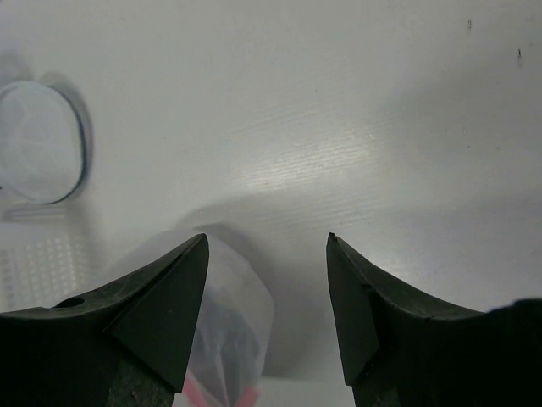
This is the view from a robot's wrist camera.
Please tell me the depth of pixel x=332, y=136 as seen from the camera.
Somewhere near 10.5 inches.

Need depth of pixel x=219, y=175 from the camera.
About 12.9 inches.

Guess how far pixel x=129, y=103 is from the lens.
Somewhere near 14.9 inches.

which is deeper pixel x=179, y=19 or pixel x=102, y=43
Probably pixel x=102, y=43.

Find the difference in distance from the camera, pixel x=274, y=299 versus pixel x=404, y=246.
Roughly 2.5 inches farther from the camera.

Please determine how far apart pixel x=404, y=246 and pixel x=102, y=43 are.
I'd say 15.8 inches.

